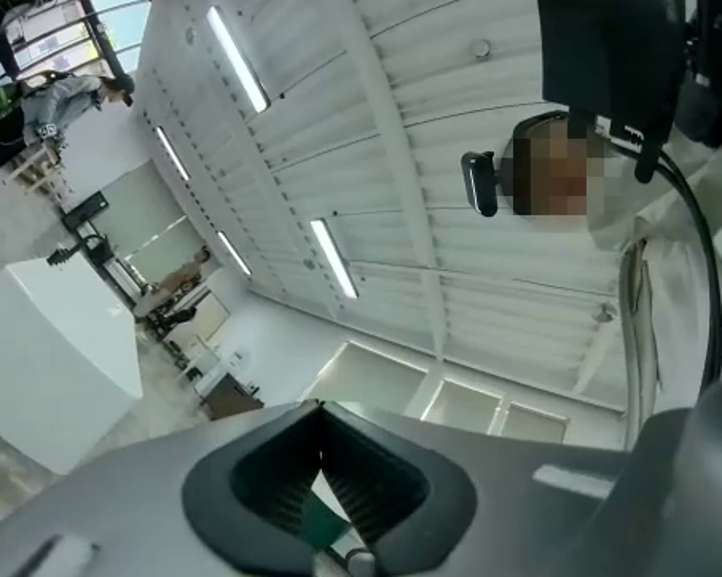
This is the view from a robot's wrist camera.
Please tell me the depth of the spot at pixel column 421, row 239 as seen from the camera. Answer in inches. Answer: 85.6 inches.
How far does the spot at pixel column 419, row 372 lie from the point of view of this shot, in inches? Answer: 134.3 inches.
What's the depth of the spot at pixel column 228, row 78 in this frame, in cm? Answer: 195.7 centimeters.
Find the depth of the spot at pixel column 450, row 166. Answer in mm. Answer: 1669 millimeters.
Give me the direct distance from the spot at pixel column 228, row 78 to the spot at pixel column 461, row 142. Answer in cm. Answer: 263.1 centimeters.
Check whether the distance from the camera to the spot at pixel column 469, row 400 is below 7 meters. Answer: Yes.
